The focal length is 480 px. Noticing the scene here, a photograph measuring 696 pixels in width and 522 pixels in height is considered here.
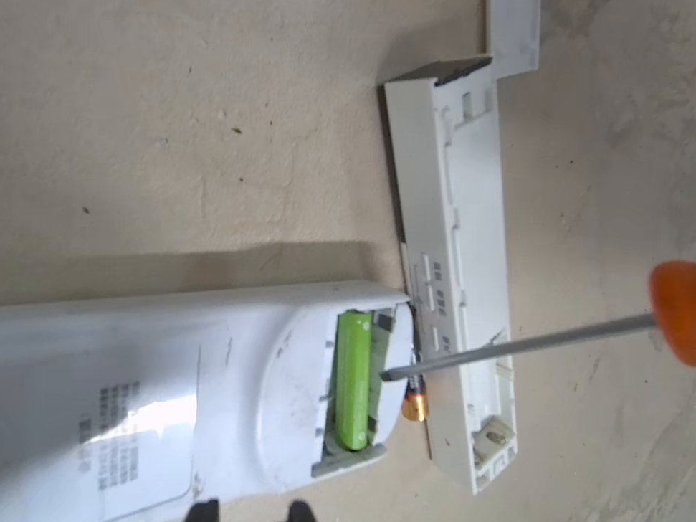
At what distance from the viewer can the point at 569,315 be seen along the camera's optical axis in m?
0.28

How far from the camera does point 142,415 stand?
0.354 ft

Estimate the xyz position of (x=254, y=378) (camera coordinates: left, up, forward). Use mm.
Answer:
(26, -29, 127)

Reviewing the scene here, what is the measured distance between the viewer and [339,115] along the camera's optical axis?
14.9 centimetres

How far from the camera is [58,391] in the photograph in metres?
0.09

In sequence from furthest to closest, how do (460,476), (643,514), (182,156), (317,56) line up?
(643,514), (460,476), (317,56), (182,156)

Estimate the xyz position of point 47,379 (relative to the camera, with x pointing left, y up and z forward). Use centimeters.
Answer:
(6.4, -2.4, 9.2)

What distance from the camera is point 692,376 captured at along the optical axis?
43.8 centimetres

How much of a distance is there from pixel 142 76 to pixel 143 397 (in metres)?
0.07

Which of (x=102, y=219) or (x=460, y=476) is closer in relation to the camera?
(x=102, y=219)

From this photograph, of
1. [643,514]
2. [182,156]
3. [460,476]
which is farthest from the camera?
[643,514]

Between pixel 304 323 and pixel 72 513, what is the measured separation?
0.07 metres

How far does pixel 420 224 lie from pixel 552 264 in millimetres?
117

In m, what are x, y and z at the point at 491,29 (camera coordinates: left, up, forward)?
(-0.048, 0.077, 0.185)

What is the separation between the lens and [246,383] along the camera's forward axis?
4.94 inches

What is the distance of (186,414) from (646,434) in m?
0.38

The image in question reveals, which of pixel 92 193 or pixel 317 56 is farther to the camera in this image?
pixel 317 56

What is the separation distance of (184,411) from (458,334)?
9.7cm

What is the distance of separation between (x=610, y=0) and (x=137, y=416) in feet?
0.83

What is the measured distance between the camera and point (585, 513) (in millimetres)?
352

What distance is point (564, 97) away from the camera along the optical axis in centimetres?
23.2

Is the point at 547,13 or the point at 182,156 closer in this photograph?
the point at 182,156

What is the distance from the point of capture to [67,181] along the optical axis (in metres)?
0.10
